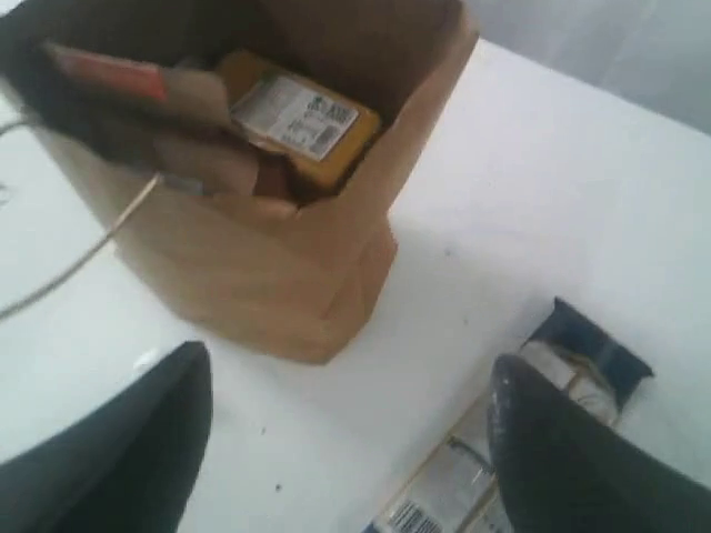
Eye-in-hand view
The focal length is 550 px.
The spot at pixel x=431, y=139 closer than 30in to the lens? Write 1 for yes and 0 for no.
1
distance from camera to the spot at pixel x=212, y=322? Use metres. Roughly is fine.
I'd say 0.40m.
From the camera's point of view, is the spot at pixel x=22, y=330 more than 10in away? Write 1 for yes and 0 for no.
1
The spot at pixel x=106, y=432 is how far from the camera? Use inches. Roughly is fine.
It's 3in away.
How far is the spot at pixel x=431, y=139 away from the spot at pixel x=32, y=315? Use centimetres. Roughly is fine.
Looks like 42cm.
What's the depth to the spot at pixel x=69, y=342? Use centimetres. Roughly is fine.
That's 44cm.
